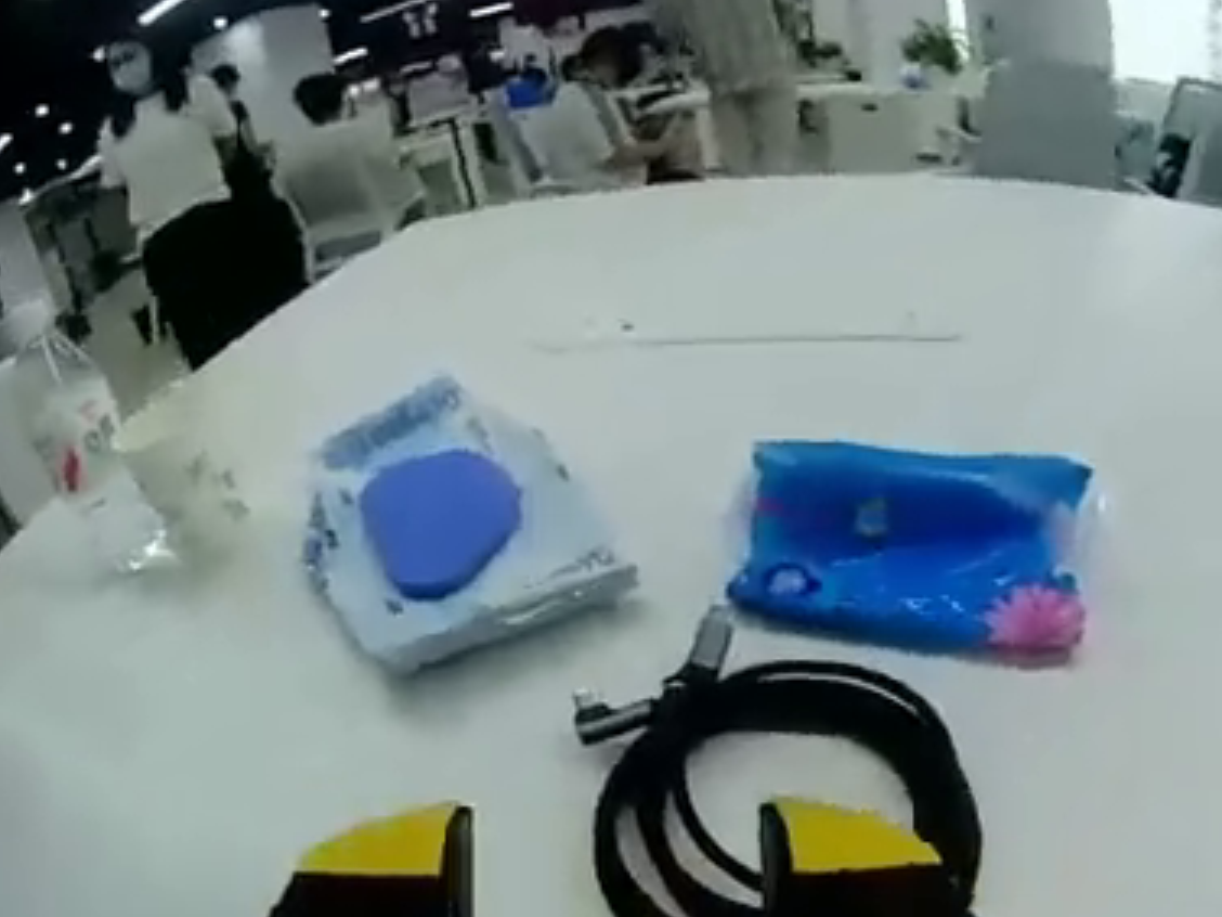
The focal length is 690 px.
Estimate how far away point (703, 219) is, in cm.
73.3
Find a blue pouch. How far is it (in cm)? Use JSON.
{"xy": [901, 547], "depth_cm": 23.9}
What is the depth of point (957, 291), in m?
0.466
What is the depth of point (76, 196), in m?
3.873
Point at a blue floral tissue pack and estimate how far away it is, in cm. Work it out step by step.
Pixel: (453, 531)
Edge pixels: (327, 599), (563, 467)
Apparent span = sqrt((563 - 327)**2 + (599 - 467)**2) = 270 px
Actual span ~ 12.5 cm
Distance = focal length * actual span / apparent span = 690 * 12.5 / 270 = 31.9 cm
